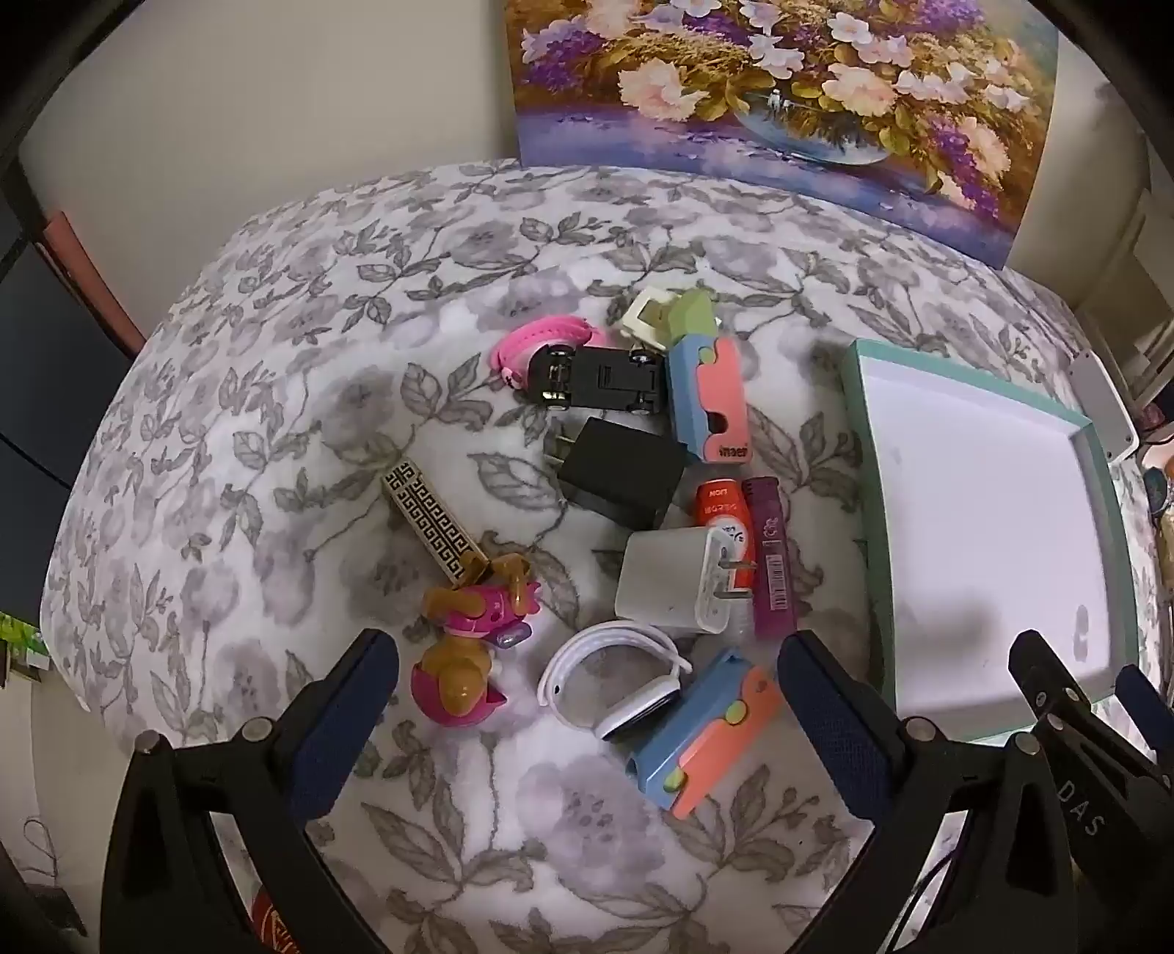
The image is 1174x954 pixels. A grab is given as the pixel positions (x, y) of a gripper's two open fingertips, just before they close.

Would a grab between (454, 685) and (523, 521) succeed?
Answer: No

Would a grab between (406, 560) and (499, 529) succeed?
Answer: Yes

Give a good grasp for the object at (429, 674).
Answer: [[428, 628], [550, 571]]

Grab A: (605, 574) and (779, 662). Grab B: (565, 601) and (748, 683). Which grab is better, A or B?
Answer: A

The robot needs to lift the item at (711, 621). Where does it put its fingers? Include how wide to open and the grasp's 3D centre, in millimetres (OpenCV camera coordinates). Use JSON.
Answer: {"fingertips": [[607, 558], [777, 656]], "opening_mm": 90, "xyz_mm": [48, 46, 191]}

